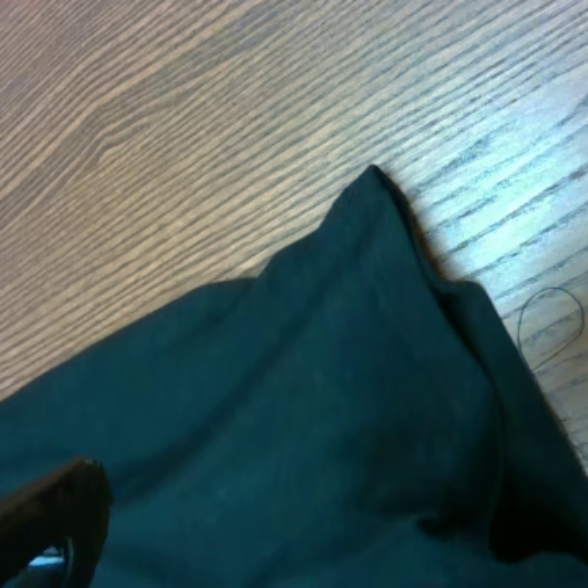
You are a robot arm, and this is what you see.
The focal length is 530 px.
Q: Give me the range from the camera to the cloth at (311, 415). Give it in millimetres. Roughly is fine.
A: The cloth at (311, 415) has a depth from the camera of 213mm.
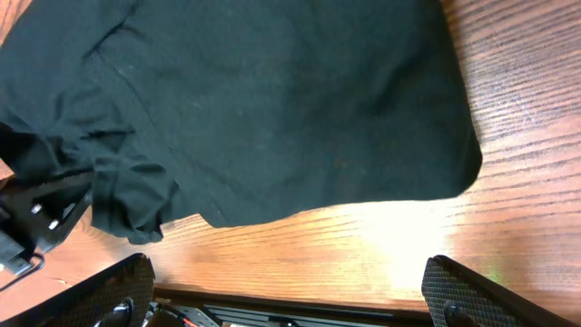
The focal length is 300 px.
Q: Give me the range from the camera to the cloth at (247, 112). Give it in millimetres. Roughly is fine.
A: The cloth at (247, 112) has a depth from the camera of 194mm.
